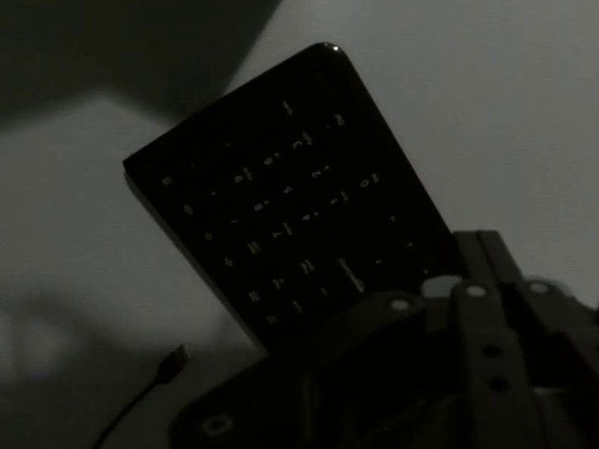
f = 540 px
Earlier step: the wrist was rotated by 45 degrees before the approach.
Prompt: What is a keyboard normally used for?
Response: It is normally used for typing text and commands into a computer or similar device.

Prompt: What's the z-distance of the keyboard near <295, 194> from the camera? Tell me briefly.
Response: Close to 30.7 centimetres.

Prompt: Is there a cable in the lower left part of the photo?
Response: Yes, a thin dark cable is in the lower left.

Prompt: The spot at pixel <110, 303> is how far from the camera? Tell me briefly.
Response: Roughly 38.8 centimetres.

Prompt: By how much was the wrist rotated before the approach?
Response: The wrist was rotated by 45 degrees.

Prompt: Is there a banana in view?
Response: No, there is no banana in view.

